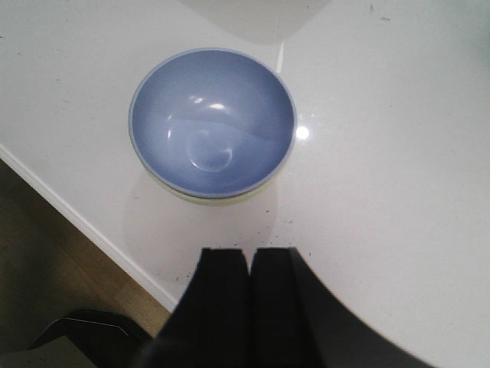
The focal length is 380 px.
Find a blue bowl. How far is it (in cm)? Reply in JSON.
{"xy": [213, 116], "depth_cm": 36.2}
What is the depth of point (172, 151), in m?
0.340
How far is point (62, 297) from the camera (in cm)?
103.2
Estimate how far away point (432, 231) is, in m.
0.343
